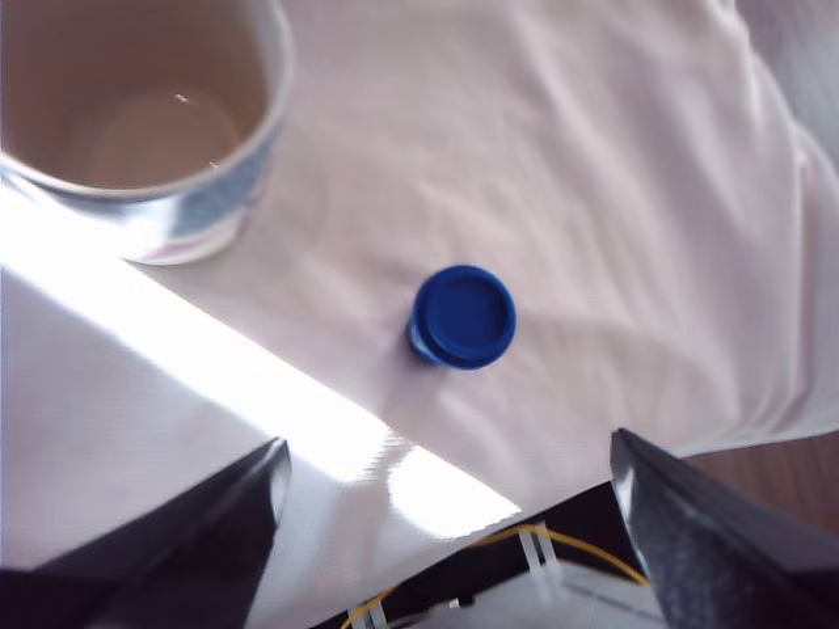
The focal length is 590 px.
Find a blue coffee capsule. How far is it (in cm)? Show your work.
Pixel: (463, 315)
Opposite edges: (413, 307), (515, 327)
Span in pixels = sqrt((515 - 413)^2 + (327 - 307)^2) = 104 px
Physical span: about 3.4 cm
Distance from the camera = focal length * physical span / span in pixels = 590 * 3.4 / 104 = 19.3 cm
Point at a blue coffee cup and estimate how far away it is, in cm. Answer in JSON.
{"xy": [146, 125], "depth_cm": 20.4}
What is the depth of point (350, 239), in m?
0.219
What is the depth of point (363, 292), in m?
0.218
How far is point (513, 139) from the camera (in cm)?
24.5
